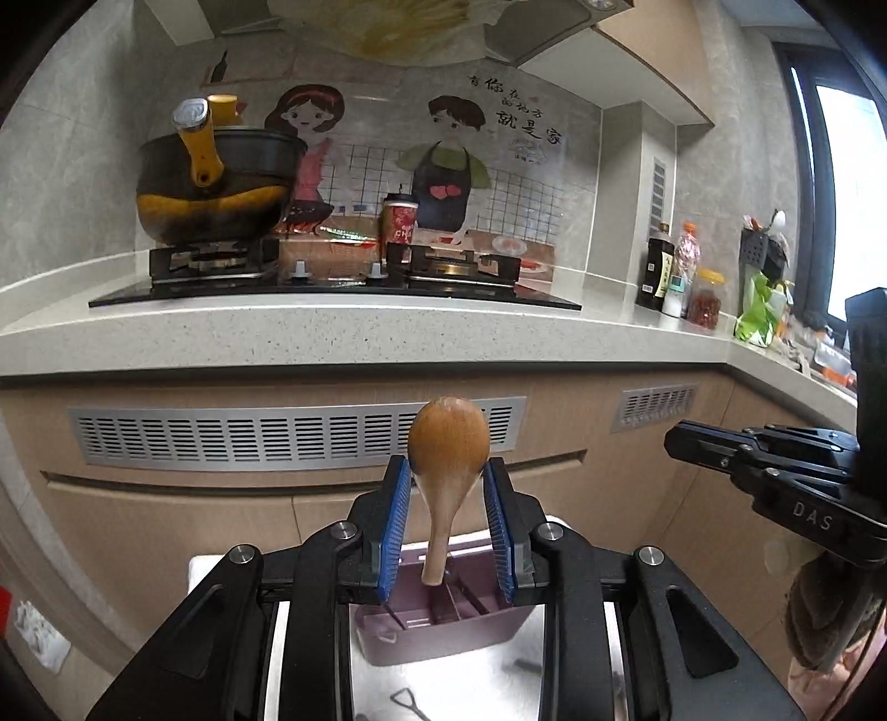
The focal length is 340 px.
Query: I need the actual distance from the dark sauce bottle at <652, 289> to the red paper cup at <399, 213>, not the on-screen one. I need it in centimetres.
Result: about 71.9 cm
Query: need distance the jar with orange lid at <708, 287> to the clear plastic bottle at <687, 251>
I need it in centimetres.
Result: about 12.1 cm
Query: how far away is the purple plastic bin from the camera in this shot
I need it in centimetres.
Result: about 25.7 cm
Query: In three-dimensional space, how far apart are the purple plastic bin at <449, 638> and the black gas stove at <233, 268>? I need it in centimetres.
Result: about 56.8 cm
